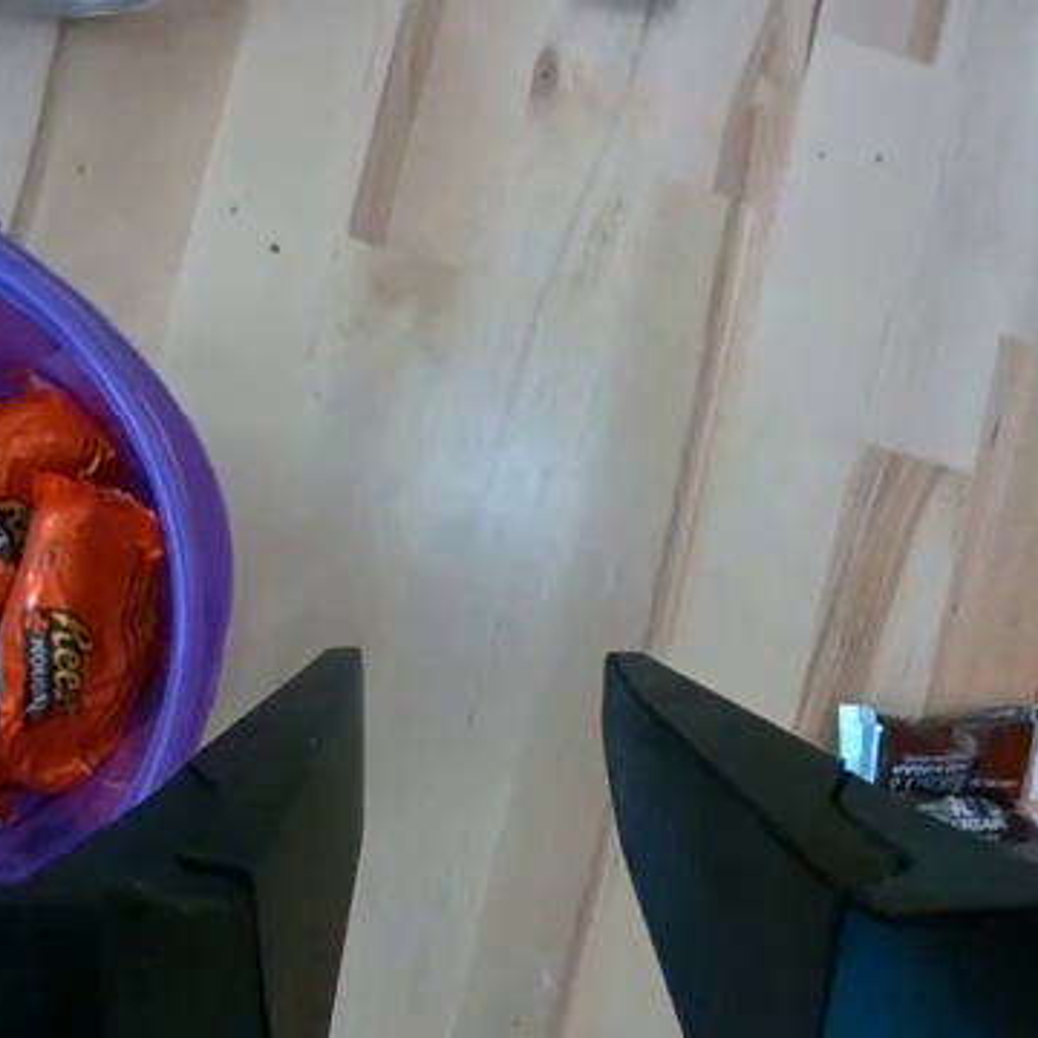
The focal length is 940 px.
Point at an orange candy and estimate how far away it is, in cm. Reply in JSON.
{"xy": [79, 632], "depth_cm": 20.1}
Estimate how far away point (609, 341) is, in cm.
29.1
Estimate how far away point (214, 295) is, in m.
0.274
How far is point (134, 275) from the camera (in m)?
0.271
